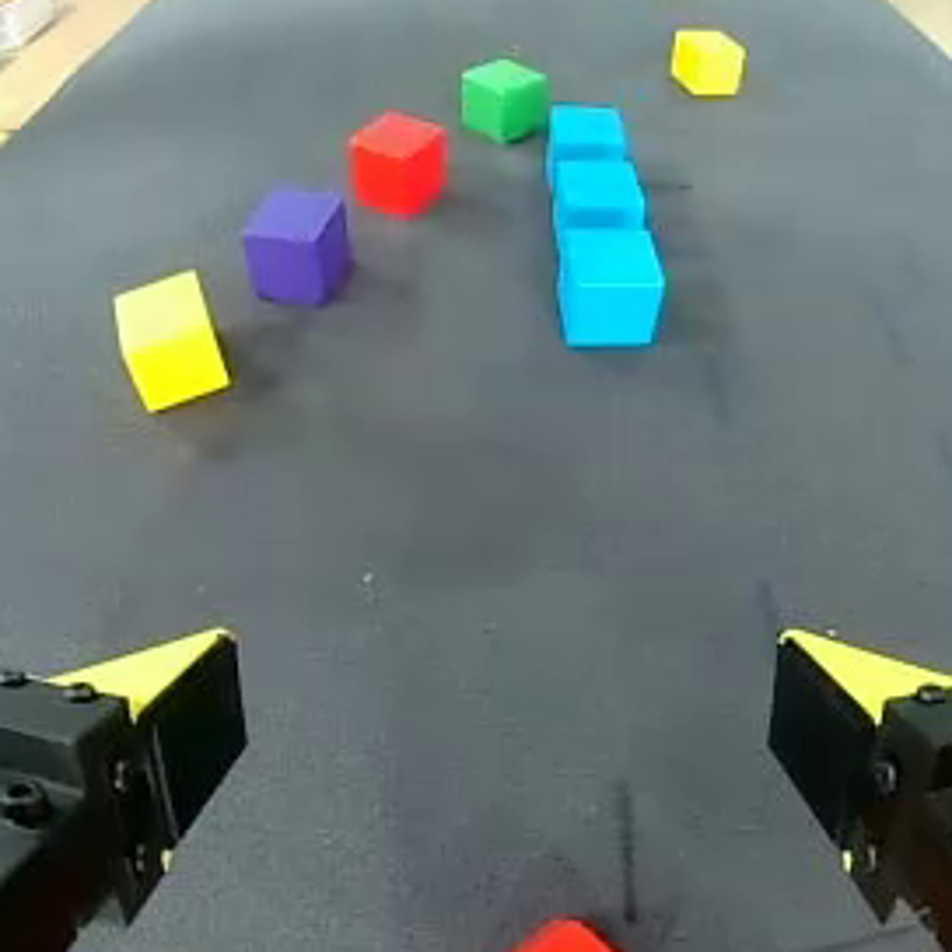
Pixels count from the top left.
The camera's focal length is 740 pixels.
Between the green cube at <505, 96> and the purple cube at <295, 232>, which has the larger pixel column number, counting from the image's left edge: the purple cube at <295, 232> or the green cube at <505, 96>? -> the green cube
Does reaching the green cube at <505, 96> with the camera take a longer move than reaching the yellow cube at <166, 323>? -> yes
Sweeping across the image from its left edge, which of the red cube at <397, 155> or the yellow cube at <166, 323> would the gripper draw level with first? -> the yellow cube
To guide a person at the camera from the purple cube at <295, 232> to the green cube at <505, 96>, do I say go right or left? -> right
